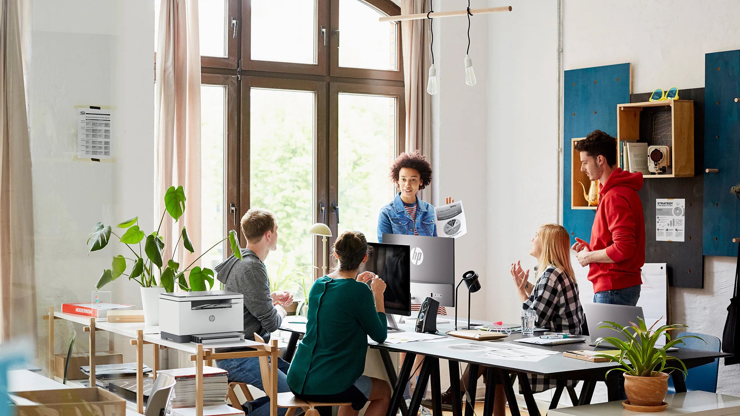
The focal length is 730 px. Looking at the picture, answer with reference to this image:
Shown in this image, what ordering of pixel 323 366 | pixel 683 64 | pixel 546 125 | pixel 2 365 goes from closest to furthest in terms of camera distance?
pixel 2 365
pixel 323 366
pixel 683 64
pixel 546 125

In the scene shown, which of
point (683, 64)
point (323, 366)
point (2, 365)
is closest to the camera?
point (2, 365)

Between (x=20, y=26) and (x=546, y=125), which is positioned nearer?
(x=20, y=26)

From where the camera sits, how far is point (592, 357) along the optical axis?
3.02 meters

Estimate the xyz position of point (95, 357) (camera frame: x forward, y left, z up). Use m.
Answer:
(1.13, 0.42, -0.23)

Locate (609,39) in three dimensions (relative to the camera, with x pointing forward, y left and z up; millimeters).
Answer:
(4891, -1603, 1129)

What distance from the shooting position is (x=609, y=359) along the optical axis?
2.76 metres

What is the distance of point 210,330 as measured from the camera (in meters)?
2.88

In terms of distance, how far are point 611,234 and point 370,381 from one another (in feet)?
5.15

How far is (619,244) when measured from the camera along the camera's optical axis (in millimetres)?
3873

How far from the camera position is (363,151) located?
5656 millimetres

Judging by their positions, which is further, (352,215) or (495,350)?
(352,215)

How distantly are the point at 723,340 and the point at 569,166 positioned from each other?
1.64 meters

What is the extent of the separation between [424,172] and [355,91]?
3.00ft

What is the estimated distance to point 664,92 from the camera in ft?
14.8

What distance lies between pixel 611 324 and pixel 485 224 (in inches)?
101

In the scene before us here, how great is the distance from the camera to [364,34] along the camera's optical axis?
559 centimetres

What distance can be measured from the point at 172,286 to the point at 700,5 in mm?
3406

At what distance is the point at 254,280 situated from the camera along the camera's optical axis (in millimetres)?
3551

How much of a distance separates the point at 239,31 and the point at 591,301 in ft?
10.1

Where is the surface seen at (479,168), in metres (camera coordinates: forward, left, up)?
(5.80, -0.87, 0.31)

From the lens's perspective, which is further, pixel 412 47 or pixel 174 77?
pixel 412 47

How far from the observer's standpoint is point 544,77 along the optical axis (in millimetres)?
5320
